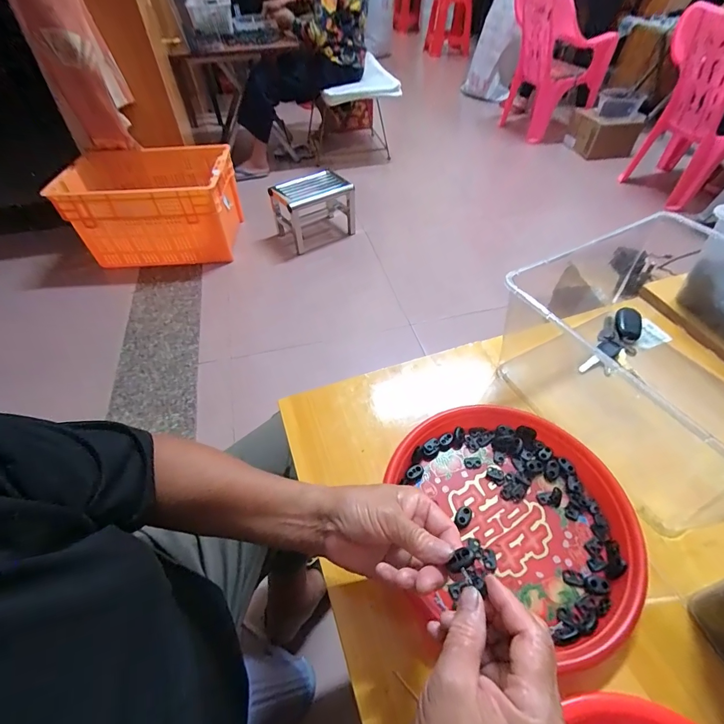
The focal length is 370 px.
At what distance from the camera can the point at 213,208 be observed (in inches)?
54.13

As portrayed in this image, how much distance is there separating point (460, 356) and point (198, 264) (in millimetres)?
1377

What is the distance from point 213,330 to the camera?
1338 millimetres

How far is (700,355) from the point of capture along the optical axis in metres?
0.544

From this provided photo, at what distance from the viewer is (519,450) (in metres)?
0.421

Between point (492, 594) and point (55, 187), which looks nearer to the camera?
point (492, 594)

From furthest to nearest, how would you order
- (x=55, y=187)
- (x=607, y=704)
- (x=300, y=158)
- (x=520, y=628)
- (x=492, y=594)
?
(x=300, y=158) → (x=55, y=187) → (x=607, y=704) → (x=492, y=594) → (x=520, y=628)

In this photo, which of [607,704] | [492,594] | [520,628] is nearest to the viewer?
[520,628]

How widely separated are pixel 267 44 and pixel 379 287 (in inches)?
57.98

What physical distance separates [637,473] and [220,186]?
62.06 inches

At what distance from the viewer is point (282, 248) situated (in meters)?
1.677

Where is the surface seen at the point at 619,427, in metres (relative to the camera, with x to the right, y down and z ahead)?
(0.313, 0.079, 0.455)

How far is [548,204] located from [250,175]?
1695 millimetres

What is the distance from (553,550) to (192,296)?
1.388 meters

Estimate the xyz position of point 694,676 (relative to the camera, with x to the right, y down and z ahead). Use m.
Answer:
(0.282, 0.267, 0.316)

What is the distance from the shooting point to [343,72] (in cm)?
225.8

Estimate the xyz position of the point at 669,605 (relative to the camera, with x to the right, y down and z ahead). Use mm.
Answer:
(289, 229, 351)

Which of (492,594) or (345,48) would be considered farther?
(345,48)

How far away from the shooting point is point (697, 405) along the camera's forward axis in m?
0.469

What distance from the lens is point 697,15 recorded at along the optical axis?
1571 mm

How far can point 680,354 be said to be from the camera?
1.754 ft

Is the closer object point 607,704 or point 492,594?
point 492,594

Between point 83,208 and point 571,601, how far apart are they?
1.758 meters
